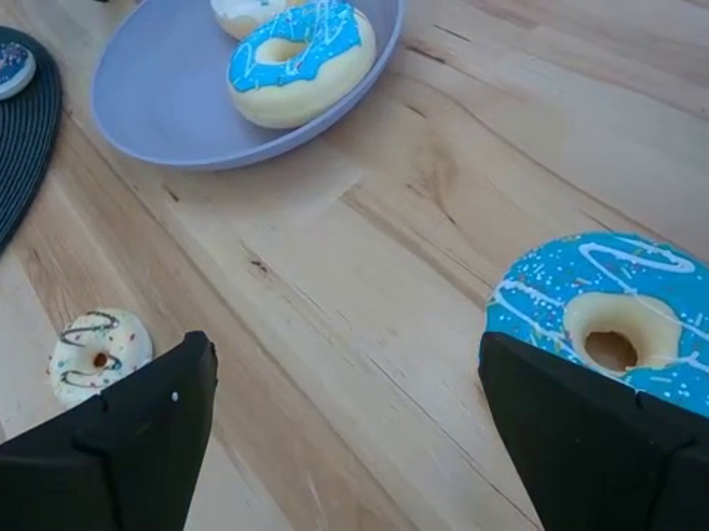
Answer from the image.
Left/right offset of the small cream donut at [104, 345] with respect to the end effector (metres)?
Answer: left 0.101
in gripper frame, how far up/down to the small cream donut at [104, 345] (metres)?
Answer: down 0.052
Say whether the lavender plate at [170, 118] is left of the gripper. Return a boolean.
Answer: true
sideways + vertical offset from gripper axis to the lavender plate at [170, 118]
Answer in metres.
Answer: left 0.093, up 0.040
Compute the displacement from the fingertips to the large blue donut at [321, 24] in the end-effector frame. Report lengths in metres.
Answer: left 0.002, up 0.088, forward 0.178
